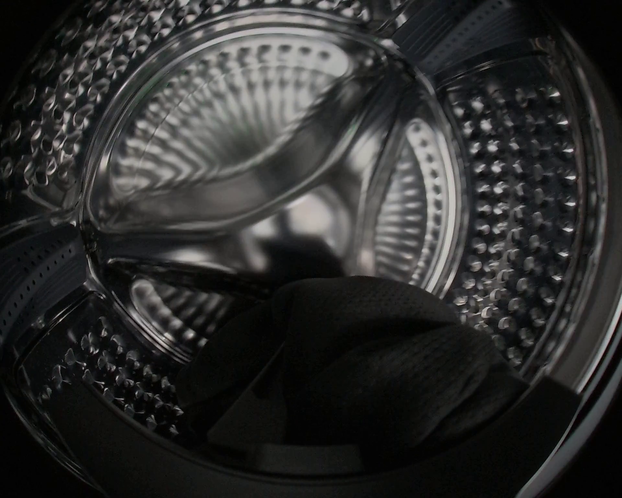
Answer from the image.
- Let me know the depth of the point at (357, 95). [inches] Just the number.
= 4.7
